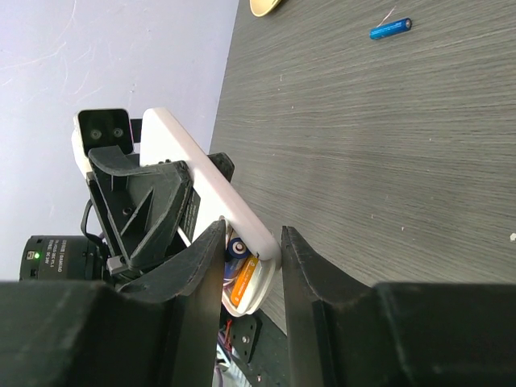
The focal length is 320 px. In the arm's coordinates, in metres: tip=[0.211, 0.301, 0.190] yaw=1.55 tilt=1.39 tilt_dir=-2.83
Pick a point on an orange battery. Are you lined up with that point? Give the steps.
Orange battery: at (246, 273)
Going straight down, the gripper lands at: (458, 255)
Offset right in the picture: about -0.003 m
Offset up in the picture: about -0.019 m
Picture right, in the arm's axes = (cos(yaw), sin(yaw)) = (cos(1.55), sin(1.55)) = (0.021, 1.000)
Picture up, in the arm's axes = (-sin(yaw), cos(yaw)) = (-1.000, 0.021)
Move = offset right * picture right + offset up * picture up = -0.003 * (0.021, 1.000) + (-0.019) * (-1.000, 0.021) = (0.019, -0.003) m
New position = tip + move = (0.211, 0.301) + (0.019, -0.003) = (0.230, 0.298) m
Distance to move = sqrt(0.019^2 + (-0.003)^2) = 0.019 m
Lined up (within 0.02 m)? 0.019 < 0.02, so yes
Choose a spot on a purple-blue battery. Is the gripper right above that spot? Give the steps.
Purple-blue battery: at (404, 24)
Going straight down, the gripper lands at: (458, 255)
Offset right in the picture: about 0.001 m
Offset up in the picture: about 0.208 m
Picture right, in the arm's axes = (cos(yaw), sin(yaw)) = (cos(1.55), sin(1.55)) = (0.021, 1.000)
Picture up, in the arm's axes = (-sin(yaw), cos(yaw)) = (-1.000, 0.021)
Move = offset right * picture right + offset up * picture up = 0.001 * (0.021, 1.000) + 0.208 * (-1.000, 0.021) = (-0.208, 0.005) m
New position = tip + move = (0.211, 0.301) + (-0.208, 0.005) = (0.003, 0.306) m
Distance to move = sqrt((-0.208)^2 + 0.005^2) = 0.208 m
Lined up (within 0.02 m)? 0.208 >= 0.02, so no
